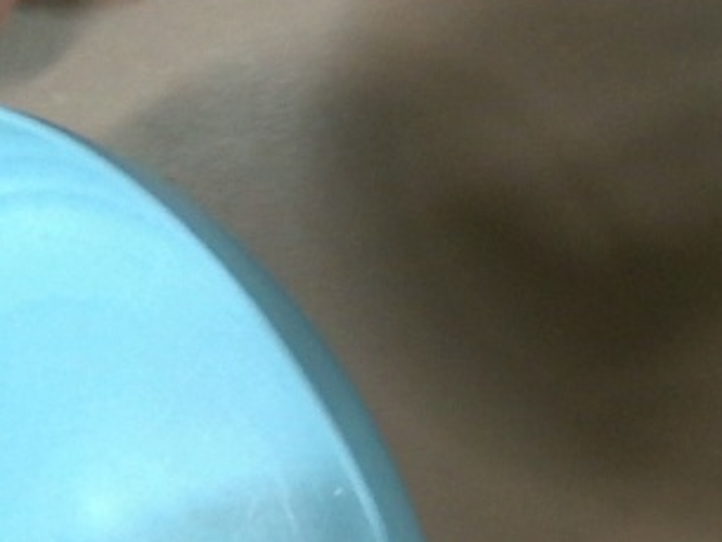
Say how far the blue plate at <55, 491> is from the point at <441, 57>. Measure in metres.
I get 0.148m.
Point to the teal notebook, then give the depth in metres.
I can't tell, because I don't see any teal notebook.
